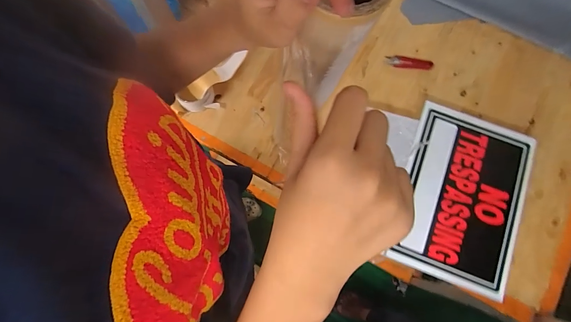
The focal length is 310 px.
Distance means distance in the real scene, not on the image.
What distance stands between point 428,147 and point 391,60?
247 millimetres

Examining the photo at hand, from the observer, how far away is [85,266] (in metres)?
0.17

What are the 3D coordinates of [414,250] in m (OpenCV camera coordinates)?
(0.260, 0.181, 0.615)

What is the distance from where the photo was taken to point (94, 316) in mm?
171

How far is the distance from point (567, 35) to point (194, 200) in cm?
107.3

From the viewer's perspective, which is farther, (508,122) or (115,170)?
(508,122)

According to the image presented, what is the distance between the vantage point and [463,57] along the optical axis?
77.2 cm

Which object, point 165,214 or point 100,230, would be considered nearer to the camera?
point 100,230

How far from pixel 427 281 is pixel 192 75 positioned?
1.16m

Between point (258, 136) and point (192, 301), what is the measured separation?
1.619ft

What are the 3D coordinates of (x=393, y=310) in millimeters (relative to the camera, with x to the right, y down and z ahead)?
(440, 606, 1241)

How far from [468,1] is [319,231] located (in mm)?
941

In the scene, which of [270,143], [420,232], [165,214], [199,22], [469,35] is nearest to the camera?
[165,214]

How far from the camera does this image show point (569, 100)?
756 mm

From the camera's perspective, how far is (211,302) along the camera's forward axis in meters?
0.30

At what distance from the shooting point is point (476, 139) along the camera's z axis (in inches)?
26.50

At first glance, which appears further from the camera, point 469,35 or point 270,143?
point 469,35

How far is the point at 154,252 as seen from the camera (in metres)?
0.21

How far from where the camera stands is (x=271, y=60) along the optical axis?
74.8 cm

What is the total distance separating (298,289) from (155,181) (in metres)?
0.12

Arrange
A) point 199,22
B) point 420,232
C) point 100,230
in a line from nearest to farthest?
point 100,230 < point 199,22 < point 420,232

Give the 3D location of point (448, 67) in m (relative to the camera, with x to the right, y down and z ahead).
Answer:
(0.407, -0.234, 0.762)

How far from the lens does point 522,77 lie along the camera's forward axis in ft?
2.53
